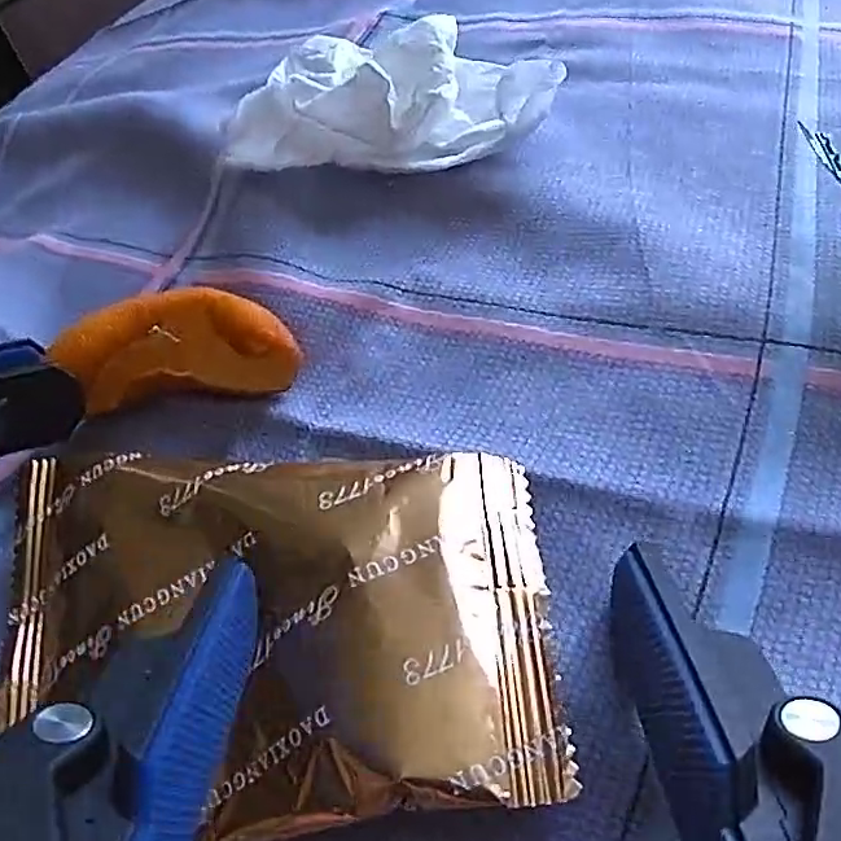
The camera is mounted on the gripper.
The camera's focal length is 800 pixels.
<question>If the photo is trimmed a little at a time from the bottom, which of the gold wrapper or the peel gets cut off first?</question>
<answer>the gold wrapper</answer>
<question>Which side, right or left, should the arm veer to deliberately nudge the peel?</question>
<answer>left</answer>
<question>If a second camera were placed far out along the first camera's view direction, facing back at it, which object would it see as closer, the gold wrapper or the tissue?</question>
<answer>the tissue</answer>
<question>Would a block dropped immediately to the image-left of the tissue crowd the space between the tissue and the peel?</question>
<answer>yes</answer>
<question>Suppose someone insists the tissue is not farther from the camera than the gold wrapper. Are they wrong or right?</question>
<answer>wrong</answer>
